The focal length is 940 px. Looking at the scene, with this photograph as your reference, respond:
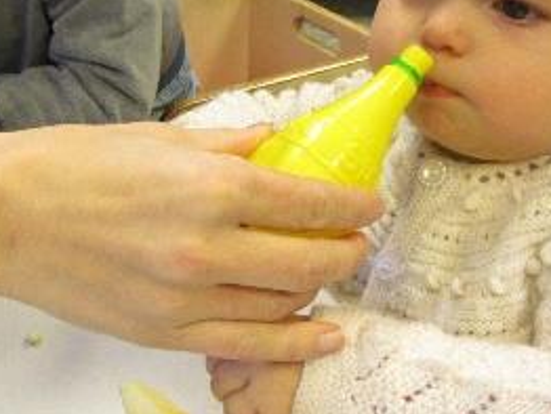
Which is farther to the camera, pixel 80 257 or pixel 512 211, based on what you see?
pixel 512 211

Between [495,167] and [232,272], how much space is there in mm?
234

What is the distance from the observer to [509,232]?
21.6 inches

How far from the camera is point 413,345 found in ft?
1.53

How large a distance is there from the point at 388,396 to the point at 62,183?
0.59 feet

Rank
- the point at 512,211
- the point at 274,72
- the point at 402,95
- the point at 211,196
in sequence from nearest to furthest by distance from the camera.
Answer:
the point at 211,196 < the point at 402,95 < the point at 512,211 < the point at 274,72

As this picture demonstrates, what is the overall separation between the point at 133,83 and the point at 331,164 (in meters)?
0.38

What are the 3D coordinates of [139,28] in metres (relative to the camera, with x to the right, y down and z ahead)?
(-0.11, -0.15, 0.77)

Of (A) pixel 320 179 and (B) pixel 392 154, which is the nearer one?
(A) pixel 320 179

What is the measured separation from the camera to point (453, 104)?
0.53 meters

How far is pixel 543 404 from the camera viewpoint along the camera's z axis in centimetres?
44

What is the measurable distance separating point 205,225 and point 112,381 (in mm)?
148

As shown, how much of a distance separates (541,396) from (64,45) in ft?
1.60

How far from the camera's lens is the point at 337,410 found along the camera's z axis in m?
0.45

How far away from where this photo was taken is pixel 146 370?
51 cm

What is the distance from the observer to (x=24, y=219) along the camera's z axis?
409 millimetres

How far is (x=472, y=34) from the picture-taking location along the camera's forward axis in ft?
1.69

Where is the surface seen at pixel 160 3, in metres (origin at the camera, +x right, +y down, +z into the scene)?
(-0.10, -0.18, 0.83)

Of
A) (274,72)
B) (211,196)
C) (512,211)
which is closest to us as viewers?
(211,196)

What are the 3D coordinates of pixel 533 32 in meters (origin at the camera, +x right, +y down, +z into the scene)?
(0.14, -0.10, 0.51)

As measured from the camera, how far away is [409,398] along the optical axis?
449 millimetres

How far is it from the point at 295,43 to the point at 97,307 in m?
1.05

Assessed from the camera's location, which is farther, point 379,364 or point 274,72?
point 274,72
